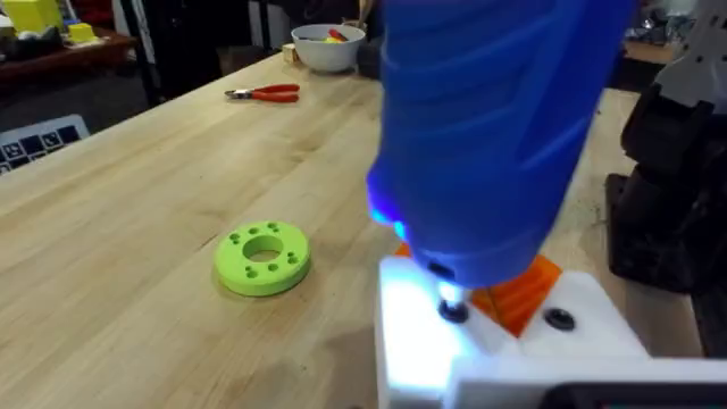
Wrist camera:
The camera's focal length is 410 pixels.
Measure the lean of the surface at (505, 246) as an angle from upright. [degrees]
8°
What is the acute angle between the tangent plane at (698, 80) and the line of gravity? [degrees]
3°
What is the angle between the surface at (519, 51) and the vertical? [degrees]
13°
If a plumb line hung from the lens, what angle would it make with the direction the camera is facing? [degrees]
54°
